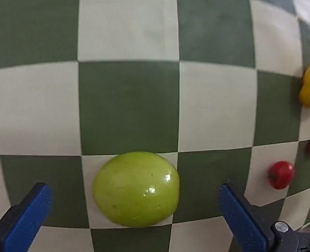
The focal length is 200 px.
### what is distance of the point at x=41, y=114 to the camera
131 mm

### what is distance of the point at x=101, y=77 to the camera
135 mm

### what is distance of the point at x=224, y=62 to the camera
151 mm

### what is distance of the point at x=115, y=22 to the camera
130 mm

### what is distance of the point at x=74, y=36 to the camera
126 mm

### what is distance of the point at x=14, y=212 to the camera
65 mm

